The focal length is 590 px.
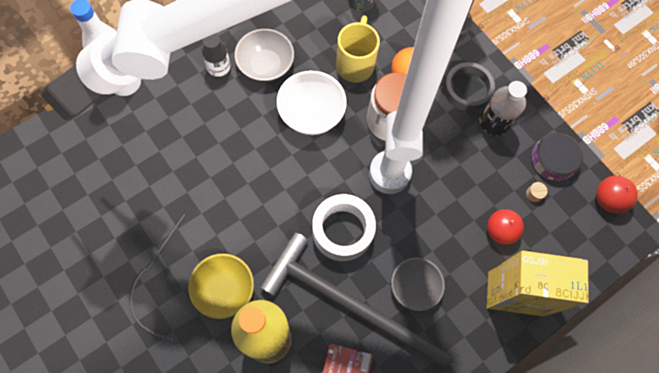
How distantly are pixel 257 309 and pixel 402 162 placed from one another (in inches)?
15.05

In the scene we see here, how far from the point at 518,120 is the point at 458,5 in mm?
606

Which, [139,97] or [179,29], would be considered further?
[139,97]

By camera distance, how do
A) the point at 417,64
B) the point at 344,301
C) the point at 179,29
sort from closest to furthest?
the point at 179,29, the point at 417,64, the point at 344,301

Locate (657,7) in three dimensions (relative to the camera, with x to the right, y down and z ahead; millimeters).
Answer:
(1093, -598, 1953)

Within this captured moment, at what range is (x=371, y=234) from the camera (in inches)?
38.74

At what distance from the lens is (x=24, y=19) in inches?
42.19

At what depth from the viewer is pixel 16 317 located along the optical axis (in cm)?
96.6

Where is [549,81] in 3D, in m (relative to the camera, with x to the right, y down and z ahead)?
(0.692, -0.330, 1.846)

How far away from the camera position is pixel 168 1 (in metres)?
1.270

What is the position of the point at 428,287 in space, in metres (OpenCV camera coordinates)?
(0.170, 0.174, 1.002)

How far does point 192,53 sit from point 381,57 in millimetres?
369

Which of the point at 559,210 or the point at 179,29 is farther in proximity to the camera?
the point at 559,210

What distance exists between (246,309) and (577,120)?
4.770 feet

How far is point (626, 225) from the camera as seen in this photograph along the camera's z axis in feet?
3.462

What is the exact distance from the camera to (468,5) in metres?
0.572

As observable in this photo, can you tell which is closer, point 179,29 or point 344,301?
point 179,29

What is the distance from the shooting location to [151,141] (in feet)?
3.529

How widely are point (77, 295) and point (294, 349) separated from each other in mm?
376

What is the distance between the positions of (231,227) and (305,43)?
39.5 cm

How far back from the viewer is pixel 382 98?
998 millimetres

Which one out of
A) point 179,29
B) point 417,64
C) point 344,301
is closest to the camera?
point 179,29

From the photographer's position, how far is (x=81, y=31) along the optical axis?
1.184 meters
